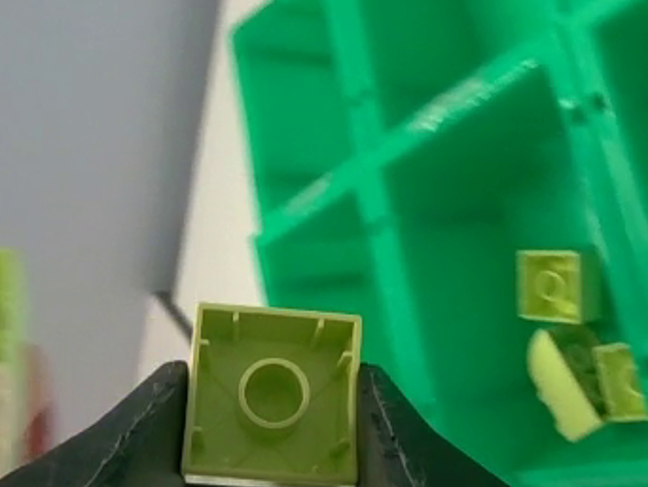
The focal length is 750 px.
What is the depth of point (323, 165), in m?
0.485
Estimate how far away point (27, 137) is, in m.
0.686
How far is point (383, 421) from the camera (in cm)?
10.9
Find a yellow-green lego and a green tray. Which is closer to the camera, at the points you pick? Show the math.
Yellow-green lego: at (273, 372), depth ~ 14.2 cm
Green tray: at (539, 44), depth ~ 26.8 cm
Comparison: 14.2 < 26.8
Answer: yellow-green lego
